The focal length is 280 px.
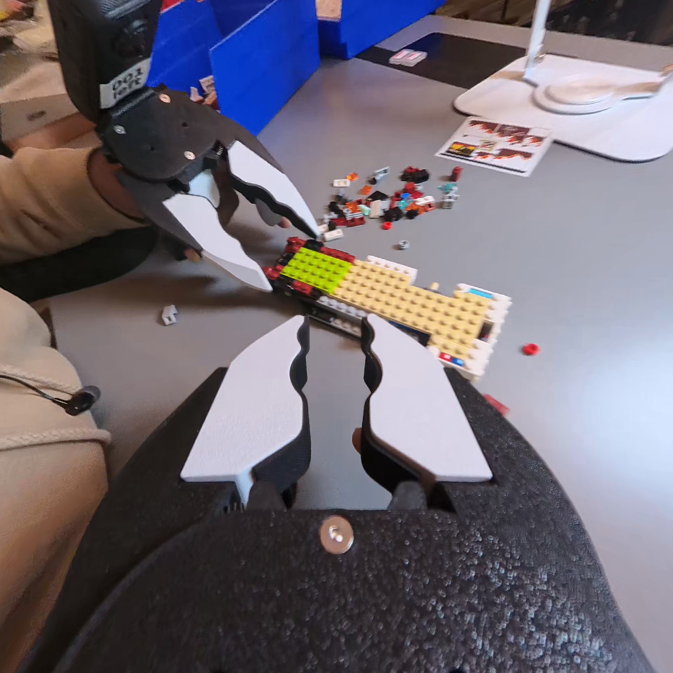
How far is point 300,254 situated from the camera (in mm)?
237

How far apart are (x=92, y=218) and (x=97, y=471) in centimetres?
23.2

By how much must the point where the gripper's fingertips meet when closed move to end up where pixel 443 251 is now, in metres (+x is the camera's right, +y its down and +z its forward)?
(0.093, -0.065, 0.100)

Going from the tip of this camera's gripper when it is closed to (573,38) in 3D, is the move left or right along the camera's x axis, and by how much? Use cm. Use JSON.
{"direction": "right", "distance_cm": 33.6}

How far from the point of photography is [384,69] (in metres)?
0.445

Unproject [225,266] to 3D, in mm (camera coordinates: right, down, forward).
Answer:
(-83, -52, 210)

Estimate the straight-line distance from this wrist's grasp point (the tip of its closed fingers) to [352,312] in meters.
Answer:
0.066

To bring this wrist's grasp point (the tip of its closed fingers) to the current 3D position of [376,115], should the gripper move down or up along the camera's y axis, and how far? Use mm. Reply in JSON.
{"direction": "up", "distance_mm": 287}

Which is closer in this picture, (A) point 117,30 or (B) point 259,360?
(B) point 259,360

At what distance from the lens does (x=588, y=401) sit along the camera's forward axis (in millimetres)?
169

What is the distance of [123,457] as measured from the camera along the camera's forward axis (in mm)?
196

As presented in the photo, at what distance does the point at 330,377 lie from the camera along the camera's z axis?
0.203 metres

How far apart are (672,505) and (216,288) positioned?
0.333 m

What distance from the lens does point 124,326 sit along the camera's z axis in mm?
258

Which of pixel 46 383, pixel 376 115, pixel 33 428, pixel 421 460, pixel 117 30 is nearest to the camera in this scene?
pixel 421 460

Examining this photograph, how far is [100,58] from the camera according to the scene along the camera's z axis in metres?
0.141

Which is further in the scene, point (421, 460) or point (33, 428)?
point (33, 428)

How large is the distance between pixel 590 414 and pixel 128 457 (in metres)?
0.297

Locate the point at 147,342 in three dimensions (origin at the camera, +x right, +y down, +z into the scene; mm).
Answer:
(-164, 5, 245)

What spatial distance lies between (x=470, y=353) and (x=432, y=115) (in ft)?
1.127

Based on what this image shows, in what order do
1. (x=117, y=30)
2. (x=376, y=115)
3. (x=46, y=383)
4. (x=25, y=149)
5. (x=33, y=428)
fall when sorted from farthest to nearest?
(x=376, y=115)
(x=25, y=149)
(x=46, y=383)
(x=33, y=428)
(x=117, y=30)

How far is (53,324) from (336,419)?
0.971 ft

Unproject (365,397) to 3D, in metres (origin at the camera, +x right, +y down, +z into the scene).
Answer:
(0.020, 0.042, 0.192)

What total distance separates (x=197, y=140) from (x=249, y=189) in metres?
0.044

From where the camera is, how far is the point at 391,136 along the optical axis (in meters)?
0.348

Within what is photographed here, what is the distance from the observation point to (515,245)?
0.236m

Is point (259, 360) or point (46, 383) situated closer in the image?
point (259, 360)
